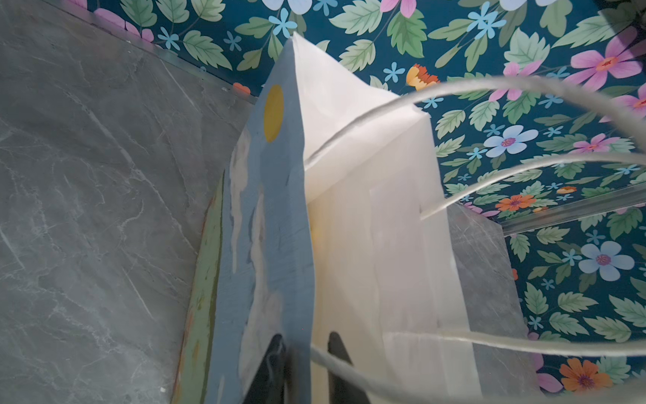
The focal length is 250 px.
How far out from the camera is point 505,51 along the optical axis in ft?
1.265

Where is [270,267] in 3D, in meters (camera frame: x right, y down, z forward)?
(-0.027, 0.031, 0.125)

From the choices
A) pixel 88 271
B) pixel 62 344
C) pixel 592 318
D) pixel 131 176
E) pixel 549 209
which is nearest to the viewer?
pixel 62 344

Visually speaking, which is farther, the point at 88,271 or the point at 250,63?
the point at 250,63

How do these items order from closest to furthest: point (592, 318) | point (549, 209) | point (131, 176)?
point (131, 176), point (592, 318), point (549, 209)

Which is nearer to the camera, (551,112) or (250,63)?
(250,63)

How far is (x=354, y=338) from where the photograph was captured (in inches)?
8.30

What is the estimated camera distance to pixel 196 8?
0.348 metres

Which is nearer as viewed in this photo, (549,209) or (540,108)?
(540,108)

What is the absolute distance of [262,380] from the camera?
2.72 inches

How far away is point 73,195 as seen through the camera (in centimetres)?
26.4

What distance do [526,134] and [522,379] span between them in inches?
19.95

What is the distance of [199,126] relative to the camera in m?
0.373

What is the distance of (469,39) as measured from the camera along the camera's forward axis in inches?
14.72

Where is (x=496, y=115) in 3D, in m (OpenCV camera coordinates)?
(0.316, -0.147, 0.483)

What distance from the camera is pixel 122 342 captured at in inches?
9.80

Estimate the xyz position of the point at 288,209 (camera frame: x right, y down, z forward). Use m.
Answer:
(-0.017, 0.003, 0.122)

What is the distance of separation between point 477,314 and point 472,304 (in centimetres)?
2.2

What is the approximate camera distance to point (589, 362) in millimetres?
618

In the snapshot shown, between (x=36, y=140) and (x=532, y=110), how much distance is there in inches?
28.63

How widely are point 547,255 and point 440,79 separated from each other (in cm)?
62.1

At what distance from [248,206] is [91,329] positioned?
22.8cm

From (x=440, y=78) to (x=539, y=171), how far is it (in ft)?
1.218
